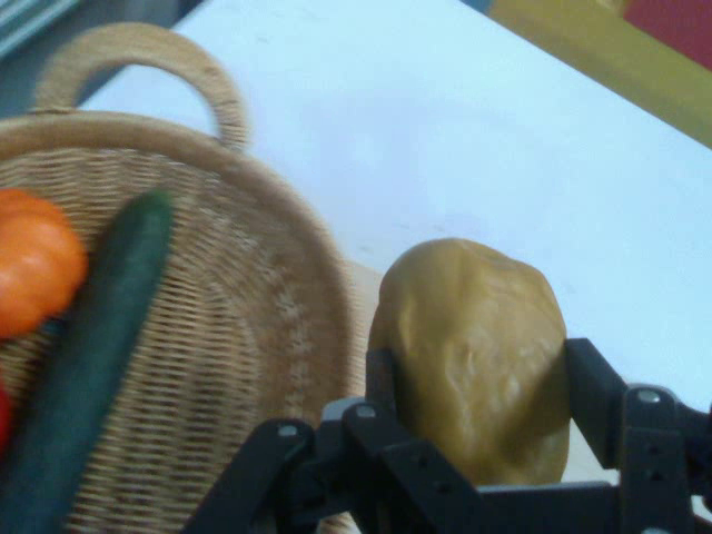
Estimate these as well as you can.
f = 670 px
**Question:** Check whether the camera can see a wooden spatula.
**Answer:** Nope

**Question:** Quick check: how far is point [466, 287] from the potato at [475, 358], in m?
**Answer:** The estimated distance from the potato at [475, 358] to point [466, 287] is 0.021 meters.

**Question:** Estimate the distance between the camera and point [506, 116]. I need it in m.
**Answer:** The distance between the camera and point [506, 116] comes out to 0.558 meters.

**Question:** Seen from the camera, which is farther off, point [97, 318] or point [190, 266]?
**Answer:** Of point [97, 318] and point [190, 266], the one farther from the camera is point [190, 266].

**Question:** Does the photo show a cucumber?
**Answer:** Yep

